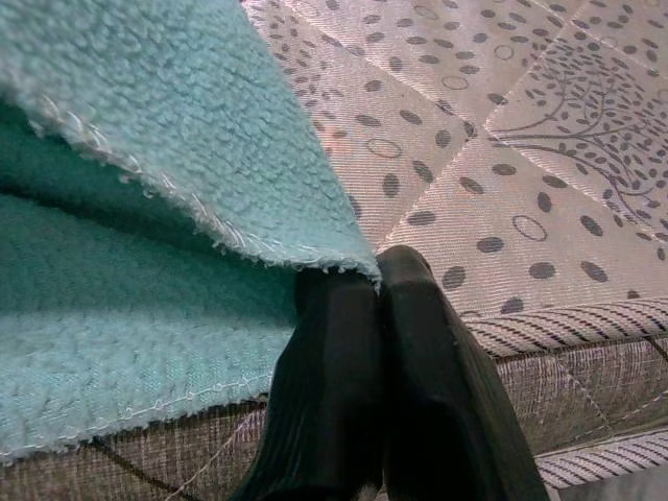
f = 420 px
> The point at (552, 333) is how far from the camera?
It's roughly 11.3 centimetres from the lens.
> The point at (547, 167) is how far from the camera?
It's roughly 14.8 centimetres from the lens.
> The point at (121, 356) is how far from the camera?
It's roughly 7.6 centimetres from the lens.
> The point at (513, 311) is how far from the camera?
It's roughly 11.5 centimetres from the lens.
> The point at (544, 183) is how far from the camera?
It's roughly 14.4 centimetres from the lens.
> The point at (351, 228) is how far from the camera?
It's roughly 9.8 centimetres from the lens.
